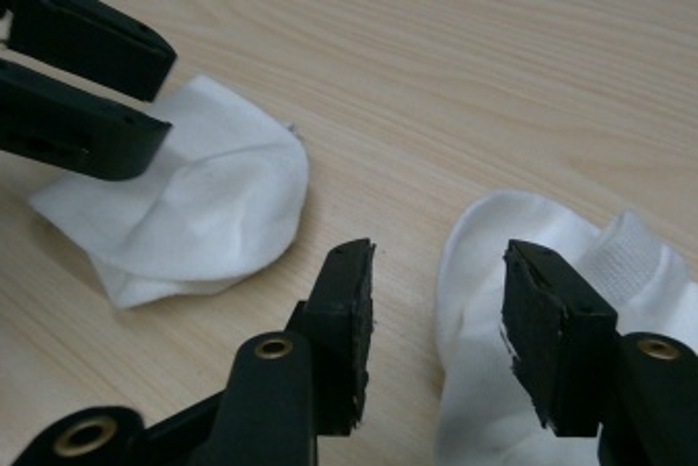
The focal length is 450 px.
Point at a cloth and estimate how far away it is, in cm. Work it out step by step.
Position in the image: (178, 229)
Opposite edges: (97, 270), (284, 128)
Span in the image = √((284 - 97)² + (270 - 128)²) = 235 px
Real span ≈ 8.3 cm
Distance = focal length × real span / span in the image = 450 × 8.3 / 235 = 15.9 cm
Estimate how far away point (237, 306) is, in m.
0.149
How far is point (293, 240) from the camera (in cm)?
15.9
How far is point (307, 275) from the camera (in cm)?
15.6
